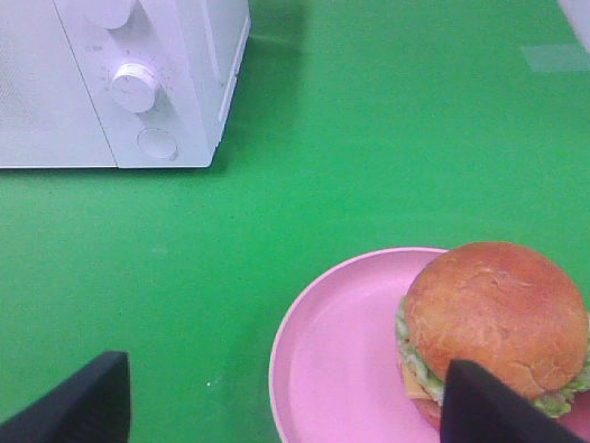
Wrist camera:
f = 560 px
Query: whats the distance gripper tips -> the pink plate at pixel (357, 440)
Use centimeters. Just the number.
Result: 25.2
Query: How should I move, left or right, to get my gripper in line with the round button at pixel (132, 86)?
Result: left
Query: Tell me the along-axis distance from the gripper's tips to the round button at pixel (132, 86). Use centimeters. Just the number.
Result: 37.3
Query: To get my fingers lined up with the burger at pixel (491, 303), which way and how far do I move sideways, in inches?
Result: right 4.3
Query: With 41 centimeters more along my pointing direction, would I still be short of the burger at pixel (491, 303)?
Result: no
